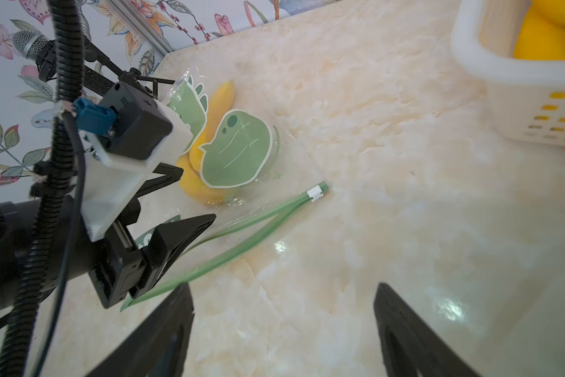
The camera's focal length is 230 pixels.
Q: Is the basket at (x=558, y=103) beyond where the jaws end up after a 4 centimeters advance along their pointing direction?
A) Yes B) No
A: A) Yes
Q: To get my fingers lined up with the basket, which way and how far do I move sideways?
A) left 16 centimeters B) right 16 centimeters
A: B) right 16 centimeters
